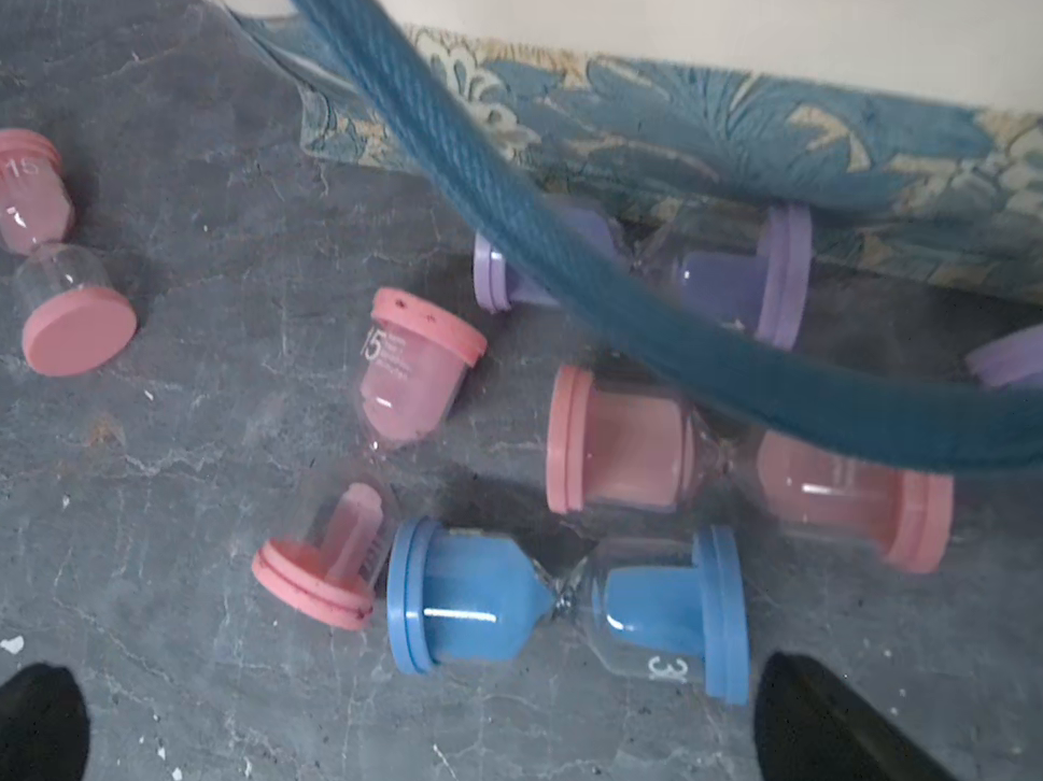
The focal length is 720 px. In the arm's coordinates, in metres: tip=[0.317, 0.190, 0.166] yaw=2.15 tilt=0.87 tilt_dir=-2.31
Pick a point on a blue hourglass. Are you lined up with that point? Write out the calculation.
Blue hourglass: at (563, 610)
Where the gripper would land if lowered vertically: (560, 630)
Error right in the picture: about 0.001 m
Error up in the picture: about 0.005 m
Picture right, in the arm's axes = (cos(yaw), sin(yaw)) = (cos(2.15), sin(2.15)) = (-0.547, 0.837)
Picture up, in the arm's axes = (-sin(yaw), cos(yaw)) = (-0.837, -0.547)
Move = error right * picture right + error up * picture up = 0.001 * (-0.547, 0.837) + 0.005 * (-0.837, -0.547) = (-0.005, -0.002) m
New position = tip + move = (0.317, 0.190) + (-0.005, -0.002) = (0.312, 0.188) m
Length of the move = sqrt((-0.005)^2 + (-0.002)^2) = 0.005 m
Lined up (within 0.02 m)? 0.005 < 0.02, so yes
